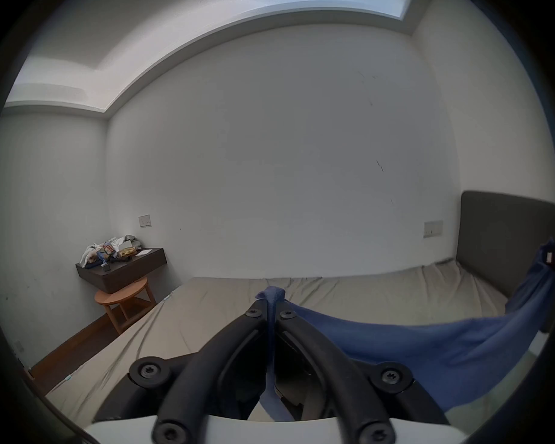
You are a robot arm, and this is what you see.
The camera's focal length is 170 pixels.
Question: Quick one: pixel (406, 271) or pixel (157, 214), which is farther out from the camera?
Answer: pixel (157, 214)

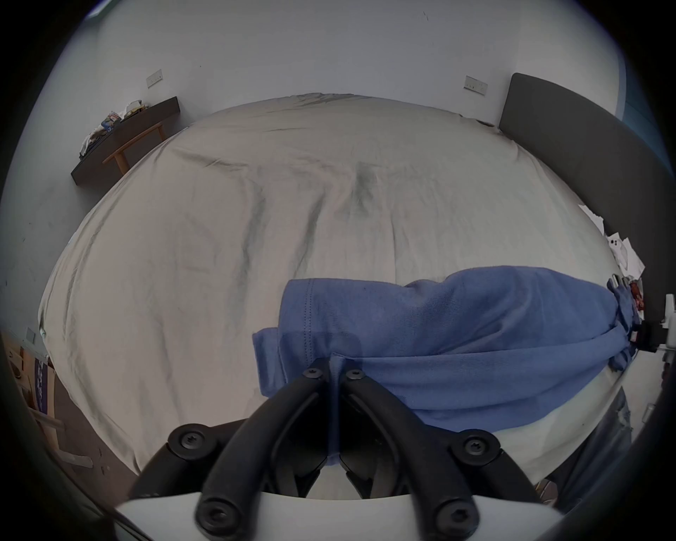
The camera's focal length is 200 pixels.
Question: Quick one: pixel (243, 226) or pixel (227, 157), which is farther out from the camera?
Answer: pixel (227, 157)

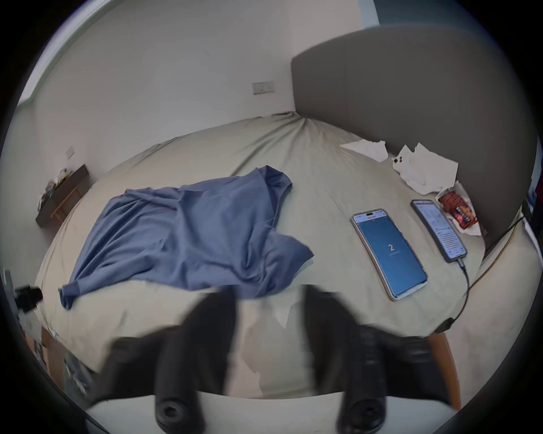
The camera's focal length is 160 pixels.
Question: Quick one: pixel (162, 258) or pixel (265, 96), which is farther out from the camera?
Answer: pixel (265, 96)

